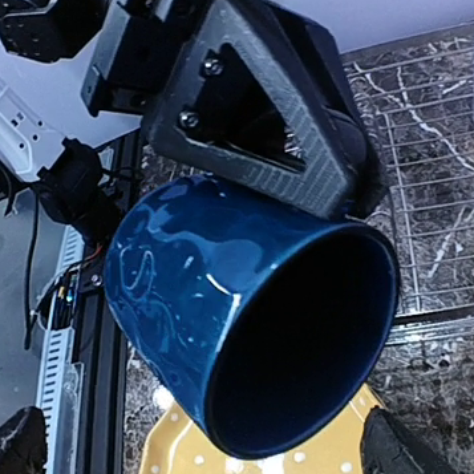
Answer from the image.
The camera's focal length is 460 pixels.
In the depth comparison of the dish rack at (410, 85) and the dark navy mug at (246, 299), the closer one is the dark navy mug.
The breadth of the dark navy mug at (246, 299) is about 7.3 cm.
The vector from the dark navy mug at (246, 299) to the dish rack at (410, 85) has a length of 52.7 cm.
